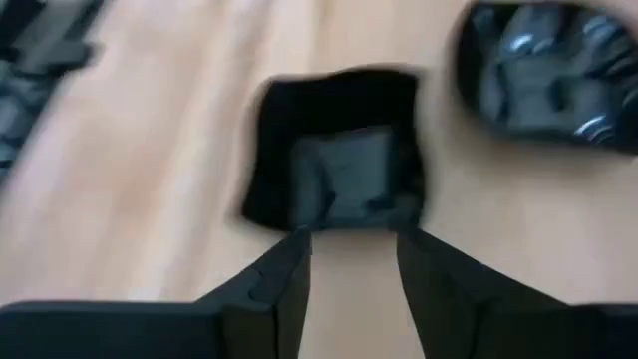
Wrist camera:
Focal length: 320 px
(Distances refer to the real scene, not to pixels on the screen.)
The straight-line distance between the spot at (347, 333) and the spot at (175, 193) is 13.0 cm.
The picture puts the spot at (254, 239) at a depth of 17.4 cm.
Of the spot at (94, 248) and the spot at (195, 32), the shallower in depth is the spot at (94, 248).
